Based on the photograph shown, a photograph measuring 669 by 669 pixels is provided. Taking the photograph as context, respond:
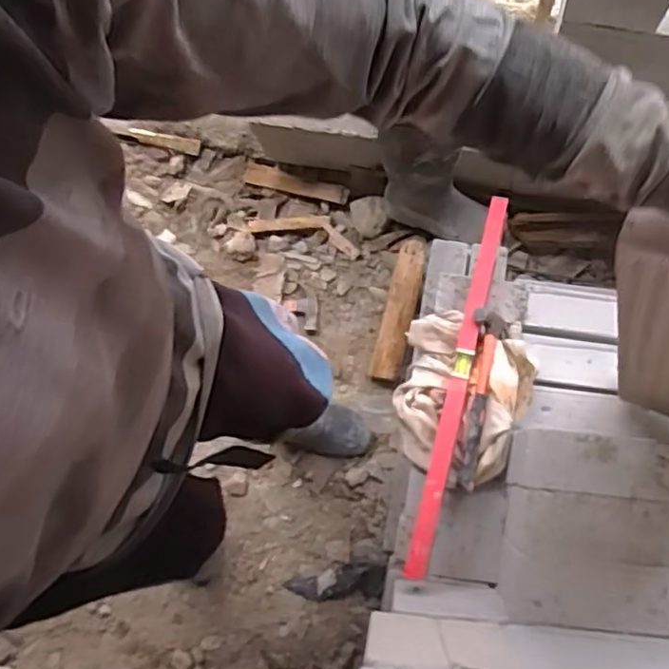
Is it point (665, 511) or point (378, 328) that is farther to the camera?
point (378, 328)

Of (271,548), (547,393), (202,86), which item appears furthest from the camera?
(271,548)

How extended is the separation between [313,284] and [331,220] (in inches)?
6.54

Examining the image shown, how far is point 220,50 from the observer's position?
10.11 inches

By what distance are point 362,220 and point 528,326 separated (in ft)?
2.079

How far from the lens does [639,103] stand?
0.316 meters

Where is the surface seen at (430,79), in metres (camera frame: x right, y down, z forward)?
(0.057, -0.147, 0.336)

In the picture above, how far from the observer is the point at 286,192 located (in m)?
1.551

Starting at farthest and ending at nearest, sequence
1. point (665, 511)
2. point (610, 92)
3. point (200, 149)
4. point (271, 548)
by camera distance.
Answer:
point (200, 149), point (271, 548), point (665, 511), point (610, 92)

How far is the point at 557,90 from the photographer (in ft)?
1.043

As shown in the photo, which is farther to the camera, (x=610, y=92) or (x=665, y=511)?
(x=665, y=511)

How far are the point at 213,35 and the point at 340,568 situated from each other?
1.271 metres

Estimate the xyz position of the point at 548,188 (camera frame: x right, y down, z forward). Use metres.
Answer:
(0.524, -0.355, 1.390)

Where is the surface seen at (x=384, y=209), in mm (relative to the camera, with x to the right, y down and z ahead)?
(132, -307, 1472)

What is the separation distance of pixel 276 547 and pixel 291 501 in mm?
95

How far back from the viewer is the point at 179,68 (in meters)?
0.254

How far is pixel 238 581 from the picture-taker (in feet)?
4.609

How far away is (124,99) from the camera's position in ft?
1.006

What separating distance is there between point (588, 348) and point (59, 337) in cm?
88.1

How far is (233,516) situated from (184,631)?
231 millimetres

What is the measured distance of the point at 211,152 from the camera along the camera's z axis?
5.278 feet

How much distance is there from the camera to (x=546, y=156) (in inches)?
13.80

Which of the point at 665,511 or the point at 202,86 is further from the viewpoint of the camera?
the point at 665,511
